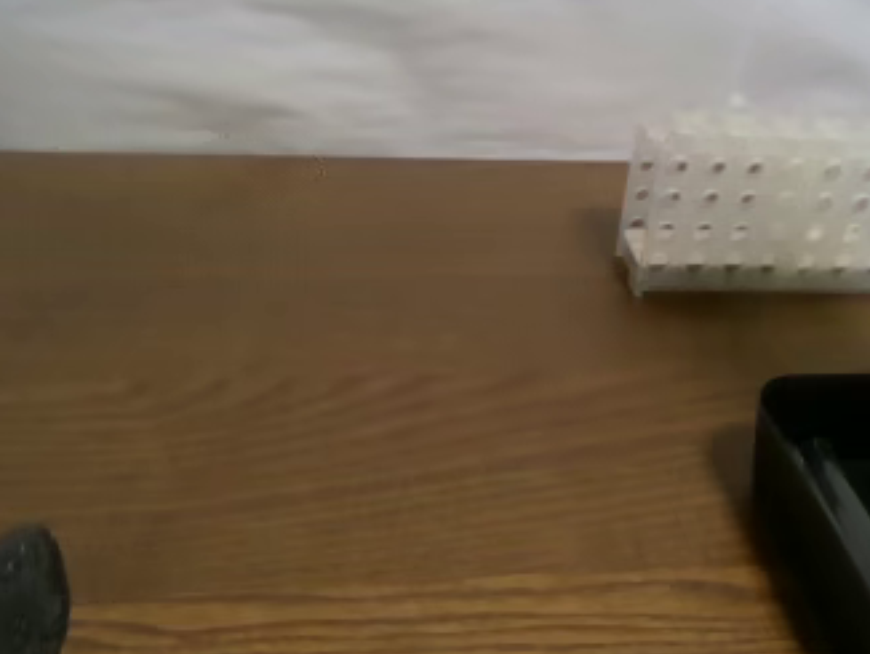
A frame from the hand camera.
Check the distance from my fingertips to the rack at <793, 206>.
The gap is 42.2 centimeters.

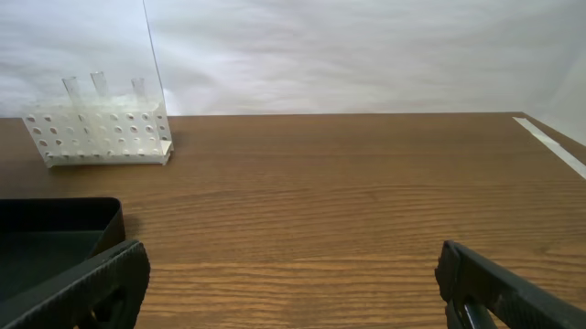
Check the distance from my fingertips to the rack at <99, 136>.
The gap is 43.8 centimeters.

